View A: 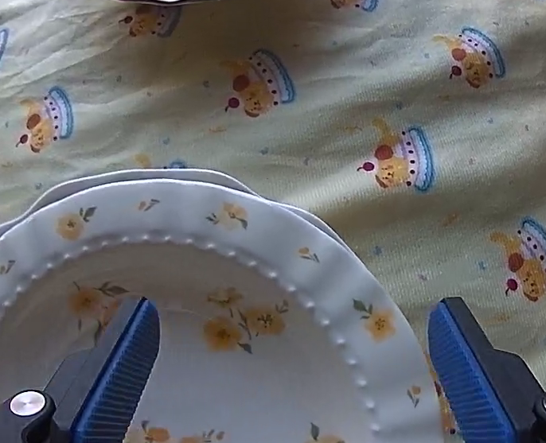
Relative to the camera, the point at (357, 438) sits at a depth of 16.0cm.
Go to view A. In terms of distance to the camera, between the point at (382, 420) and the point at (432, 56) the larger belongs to the point at (432, 56).
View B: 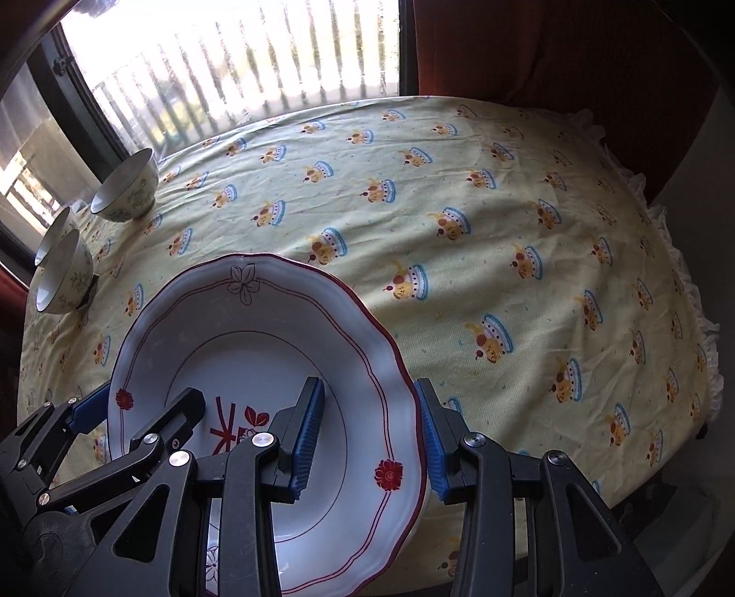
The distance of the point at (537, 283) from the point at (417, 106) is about 32.7cm.
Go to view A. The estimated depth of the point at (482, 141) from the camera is 22.6cm.
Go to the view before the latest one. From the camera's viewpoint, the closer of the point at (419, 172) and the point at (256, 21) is the point at (419, 172).
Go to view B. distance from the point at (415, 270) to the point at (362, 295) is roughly 5.1cm
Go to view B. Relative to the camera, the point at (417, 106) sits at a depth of 34.5cm.
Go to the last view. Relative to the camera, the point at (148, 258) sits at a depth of 26.6cm.
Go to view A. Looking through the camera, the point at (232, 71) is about 24.3cm away.
